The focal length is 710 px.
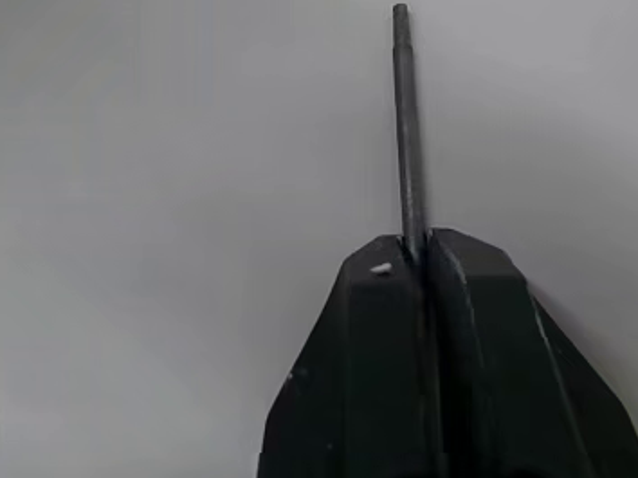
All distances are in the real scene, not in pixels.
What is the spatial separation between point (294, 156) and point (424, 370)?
4.4cm

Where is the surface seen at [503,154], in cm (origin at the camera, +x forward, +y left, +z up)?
(10.2, -2.7, 1.2)

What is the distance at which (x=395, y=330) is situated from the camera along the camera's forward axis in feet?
0.24

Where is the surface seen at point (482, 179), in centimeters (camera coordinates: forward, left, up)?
(10.1, -2.4, 0.9)

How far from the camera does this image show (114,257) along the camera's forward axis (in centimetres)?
10.2

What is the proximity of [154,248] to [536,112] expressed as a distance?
0.06 meters

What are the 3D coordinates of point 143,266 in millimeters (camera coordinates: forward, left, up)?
(102, 25, -4)

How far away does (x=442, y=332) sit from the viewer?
81 millimetres

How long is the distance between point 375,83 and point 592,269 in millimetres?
42

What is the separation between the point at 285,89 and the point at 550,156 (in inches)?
1.61

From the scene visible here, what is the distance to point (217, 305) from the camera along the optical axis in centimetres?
9.9

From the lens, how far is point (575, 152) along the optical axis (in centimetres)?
10.1

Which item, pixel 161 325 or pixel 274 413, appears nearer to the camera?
pixel 274 413

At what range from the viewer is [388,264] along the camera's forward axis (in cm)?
8.5

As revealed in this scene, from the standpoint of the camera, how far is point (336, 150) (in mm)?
105

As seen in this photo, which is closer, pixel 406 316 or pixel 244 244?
pixel 406 316

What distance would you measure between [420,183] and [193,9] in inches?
1.85

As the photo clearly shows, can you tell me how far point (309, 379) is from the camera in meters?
0.07

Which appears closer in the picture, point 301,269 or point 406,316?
point 406,316

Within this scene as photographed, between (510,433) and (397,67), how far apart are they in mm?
61

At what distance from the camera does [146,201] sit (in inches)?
4.11
